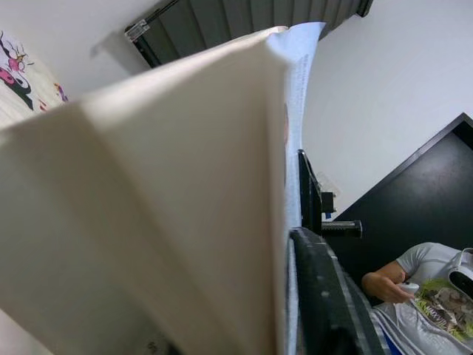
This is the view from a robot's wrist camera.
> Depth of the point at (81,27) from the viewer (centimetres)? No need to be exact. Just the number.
89
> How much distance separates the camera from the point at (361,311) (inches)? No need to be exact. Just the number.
3
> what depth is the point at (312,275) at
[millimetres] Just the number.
74
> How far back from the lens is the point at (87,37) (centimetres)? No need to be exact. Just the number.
92
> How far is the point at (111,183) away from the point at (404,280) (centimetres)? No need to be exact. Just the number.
126
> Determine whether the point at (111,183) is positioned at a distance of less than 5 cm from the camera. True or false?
false
